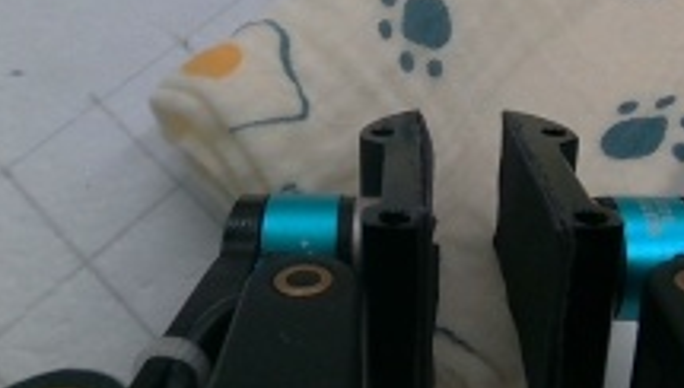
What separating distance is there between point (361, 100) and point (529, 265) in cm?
3.9

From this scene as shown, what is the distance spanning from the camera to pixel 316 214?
8.2 centimetres

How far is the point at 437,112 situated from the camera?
0.365 feet

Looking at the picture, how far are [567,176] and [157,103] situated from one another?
0.191 feet

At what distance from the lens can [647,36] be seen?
128 mm

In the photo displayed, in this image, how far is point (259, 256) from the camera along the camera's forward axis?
8.1 cm

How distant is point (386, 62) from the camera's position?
0.112m

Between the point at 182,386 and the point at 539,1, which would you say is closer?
the point at 182,386

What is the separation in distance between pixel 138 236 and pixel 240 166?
0.030 meters

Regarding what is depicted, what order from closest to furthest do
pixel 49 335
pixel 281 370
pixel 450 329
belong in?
pixel 281 370 < pixel 450 329 < pixel 49 335

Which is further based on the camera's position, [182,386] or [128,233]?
[128,233]

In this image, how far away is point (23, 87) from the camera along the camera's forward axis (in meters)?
0.133

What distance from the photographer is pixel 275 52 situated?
0.105 metres

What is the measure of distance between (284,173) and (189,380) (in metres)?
0.041

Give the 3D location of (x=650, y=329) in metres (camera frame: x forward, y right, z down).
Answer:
(0.066, 0.030, 0.013)

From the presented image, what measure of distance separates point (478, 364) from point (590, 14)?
0.249 ft

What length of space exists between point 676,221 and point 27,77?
116 mm

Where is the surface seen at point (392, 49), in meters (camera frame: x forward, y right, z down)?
(0.113, 0.009, -0.024)

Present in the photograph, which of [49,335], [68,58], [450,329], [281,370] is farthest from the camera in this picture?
[68,58]

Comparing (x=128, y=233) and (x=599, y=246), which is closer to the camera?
(x=599, y=246)

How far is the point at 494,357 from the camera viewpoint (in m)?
0.092

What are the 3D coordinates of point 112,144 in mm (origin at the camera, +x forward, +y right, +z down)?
(128, -41, -9)

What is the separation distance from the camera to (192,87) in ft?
0.324
